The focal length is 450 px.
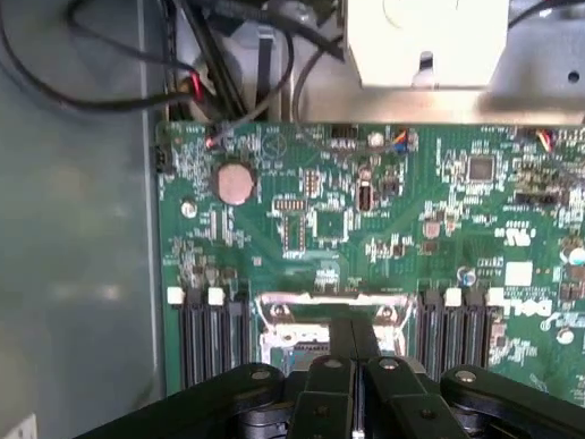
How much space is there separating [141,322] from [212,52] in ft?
0.450

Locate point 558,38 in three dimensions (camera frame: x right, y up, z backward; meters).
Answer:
(0.132, 0.090, -0.212)

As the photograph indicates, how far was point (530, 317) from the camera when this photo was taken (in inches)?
8.82

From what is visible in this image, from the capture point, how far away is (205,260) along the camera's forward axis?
0.770ft

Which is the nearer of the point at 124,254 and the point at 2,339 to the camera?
the point at 2,339

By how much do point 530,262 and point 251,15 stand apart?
0.176 m

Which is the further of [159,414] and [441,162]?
[441,162]

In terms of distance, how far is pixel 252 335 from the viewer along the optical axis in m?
0.238

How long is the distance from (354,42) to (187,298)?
5.83 inches

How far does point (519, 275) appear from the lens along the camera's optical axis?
220mm

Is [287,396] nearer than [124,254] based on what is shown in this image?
Yes

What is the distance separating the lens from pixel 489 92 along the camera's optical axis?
8.65 inches

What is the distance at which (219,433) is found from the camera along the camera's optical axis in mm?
93

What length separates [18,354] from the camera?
5.36 inches

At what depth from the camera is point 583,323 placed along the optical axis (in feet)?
0.728

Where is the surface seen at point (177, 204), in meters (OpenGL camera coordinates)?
(-0.059, 0.008, -0.231)

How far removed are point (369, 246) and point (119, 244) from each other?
0.385 feet
